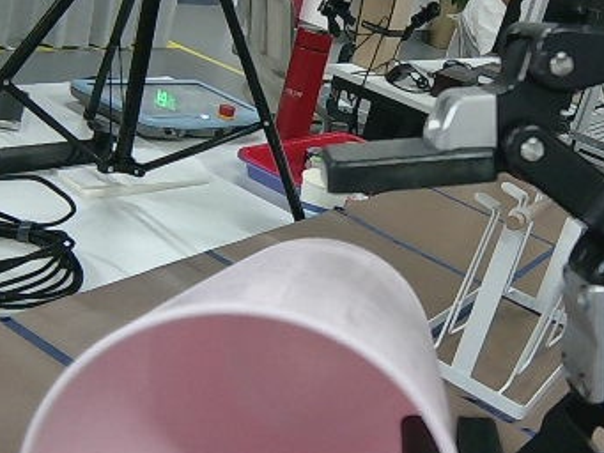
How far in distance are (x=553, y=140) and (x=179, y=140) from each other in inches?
49.11

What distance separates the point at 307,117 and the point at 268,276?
1.295m

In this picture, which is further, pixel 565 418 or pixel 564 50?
pixel 565 418

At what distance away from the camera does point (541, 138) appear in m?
0.177

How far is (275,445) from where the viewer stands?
0.219 meters

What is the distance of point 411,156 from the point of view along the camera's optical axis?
0.178 meters

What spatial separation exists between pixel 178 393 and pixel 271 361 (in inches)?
1.10

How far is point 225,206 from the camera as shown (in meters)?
1.202

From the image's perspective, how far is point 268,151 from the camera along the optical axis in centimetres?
134.7

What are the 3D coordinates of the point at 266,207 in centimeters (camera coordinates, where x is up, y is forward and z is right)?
(2.8, 122.8, -5.1)

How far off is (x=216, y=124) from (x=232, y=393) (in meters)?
1.228

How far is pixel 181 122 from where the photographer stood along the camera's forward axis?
1376 mm

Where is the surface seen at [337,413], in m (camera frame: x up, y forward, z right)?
(-0.049, 0.219, 0.010)

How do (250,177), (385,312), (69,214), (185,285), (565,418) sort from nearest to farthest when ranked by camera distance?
(385,312) → (565,418) → (185,285) → (69,214) → (250,177)

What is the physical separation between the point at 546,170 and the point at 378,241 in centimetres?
83.3

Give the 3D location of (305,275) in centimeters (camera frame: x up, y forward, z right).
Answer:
(-1.0, 17.8, 0.1)

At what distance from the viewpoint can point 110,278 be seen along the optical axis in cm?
94.2

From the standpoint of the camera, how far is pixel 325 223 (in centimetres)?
102.3

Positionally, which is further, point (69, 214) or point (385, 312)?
point (69, 214)

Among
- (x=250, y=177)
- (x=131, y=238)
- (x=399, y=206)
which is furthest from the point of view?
(x=250, y=177)

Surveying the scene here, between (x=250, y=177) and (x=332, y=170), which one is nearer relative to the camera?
(x=332, y=170)

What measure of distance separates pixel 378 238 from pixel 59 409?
2.853ft

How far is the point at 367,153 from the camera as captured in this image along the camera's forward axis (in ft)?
0.598
